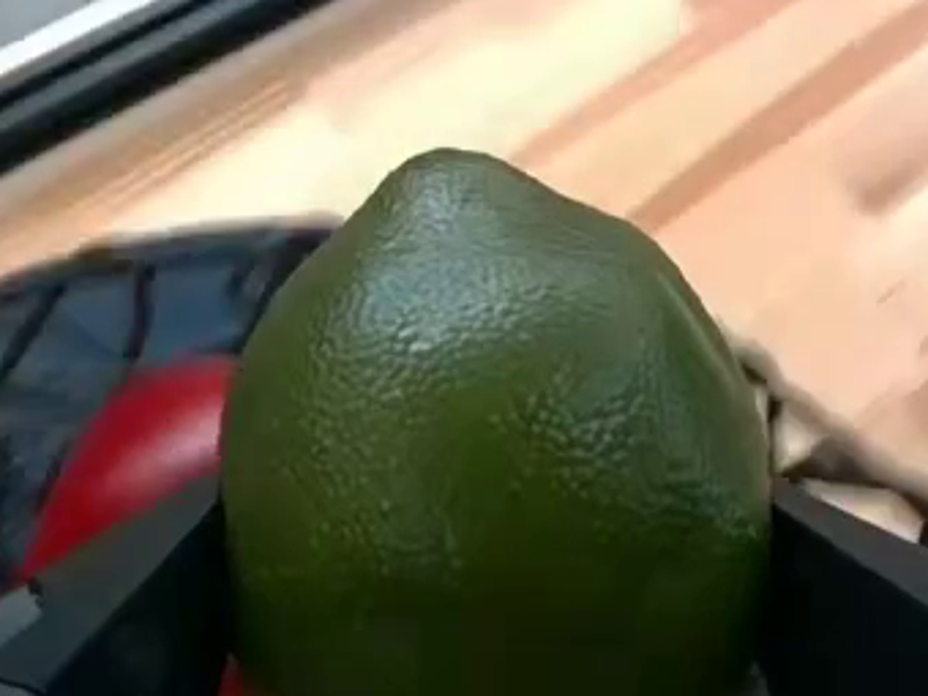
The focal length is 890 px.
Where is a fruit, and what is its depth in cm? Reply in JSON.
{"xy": [500, 470], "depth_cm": 8.5}
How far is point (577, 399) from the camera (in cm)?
8.8
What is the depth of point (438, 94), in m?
0.318
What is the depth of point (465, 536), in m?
0.085
